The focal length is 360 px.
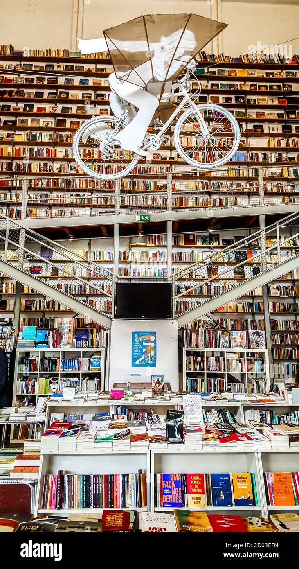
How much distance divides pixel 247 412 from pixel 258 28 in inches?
275

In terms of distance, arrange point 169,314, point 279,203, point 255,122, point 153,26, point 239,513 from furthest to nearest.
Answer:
point 255,122
point 279,203
point 169,314
point 153,26
point 239,513

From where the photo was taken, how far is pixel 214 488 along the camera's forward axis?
2195 millimetres

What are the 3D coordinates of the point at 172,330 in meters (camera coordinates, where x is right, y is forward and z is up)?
(0.33, 5.23, -0.67)

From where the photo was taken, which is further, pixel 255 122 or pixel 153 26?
pixel 255 122

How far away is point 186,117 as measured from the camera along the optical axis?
3385 mm

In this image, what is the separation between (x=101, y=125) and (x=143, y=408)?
277 centimetres

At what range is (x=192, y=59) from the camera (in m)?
2.88

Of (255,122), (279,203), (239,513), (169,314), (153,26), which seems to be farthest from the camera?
(255,122)

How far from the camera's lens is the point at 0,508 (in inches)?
82.4

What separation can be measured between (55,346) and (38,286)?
1195 millimetres

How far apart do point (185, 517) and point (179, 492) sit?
369 mm

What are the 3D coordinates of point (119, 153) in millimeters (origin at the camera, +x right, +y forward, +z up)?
(-588, 7027, 2537)

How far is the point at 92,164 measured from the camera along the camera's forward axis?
22.3ft

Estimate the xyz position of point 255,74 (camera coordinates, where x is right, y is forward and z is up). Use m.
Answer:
(2.25, 7.70, 4.47)

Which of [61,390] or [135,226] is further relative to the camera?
[135,226]

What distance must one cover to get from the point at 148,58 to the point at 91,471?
299 centimetres

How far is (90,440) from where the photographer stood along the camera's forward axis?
2.23 m

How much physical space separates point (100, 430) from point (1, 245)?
5.36 m

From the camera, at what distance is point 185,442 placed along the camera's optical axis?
2227mm

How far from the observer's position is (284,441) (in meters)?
2.28

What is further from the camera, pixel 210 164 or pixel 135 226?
pixel 135 226

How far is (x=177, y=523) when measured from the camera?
1.73 meters
